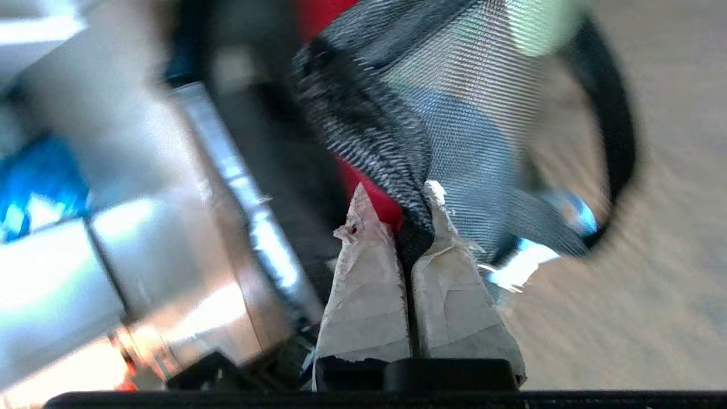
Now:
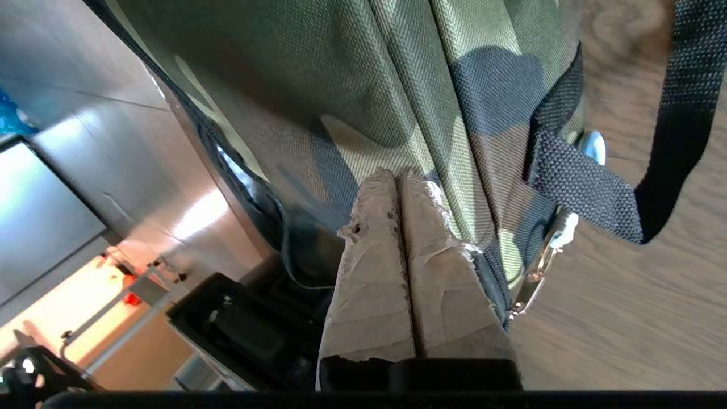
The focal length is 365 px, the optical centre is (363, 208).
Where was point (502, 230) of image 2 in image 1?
hidden
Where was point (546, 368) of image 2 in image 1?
out of view
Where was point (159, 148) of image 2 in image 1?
[195, 238]
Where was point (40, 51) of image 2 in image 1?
[126, 152]
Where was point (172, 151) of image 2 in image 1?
[205, 243]
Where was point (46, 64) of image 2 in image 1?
[127, 162]
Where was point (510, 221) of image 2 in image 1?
hidden
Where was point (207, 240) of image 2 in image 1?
[215, 330]
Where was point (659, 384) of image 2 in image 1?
out of view
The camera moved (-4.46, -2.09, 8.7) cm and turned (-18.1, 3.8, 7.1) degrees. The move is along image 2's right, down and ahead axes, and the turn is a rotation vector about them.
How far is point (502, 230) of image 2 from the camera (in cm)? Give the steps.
Same point in image 1: hidden, so can't triangulate
Depth by eye ≈ 17.0 cm
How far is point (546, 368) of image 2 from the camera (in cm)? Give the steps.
Same point in image 1: out of view, so can't triangulate
Depth by eye ≈ 51.0 cm
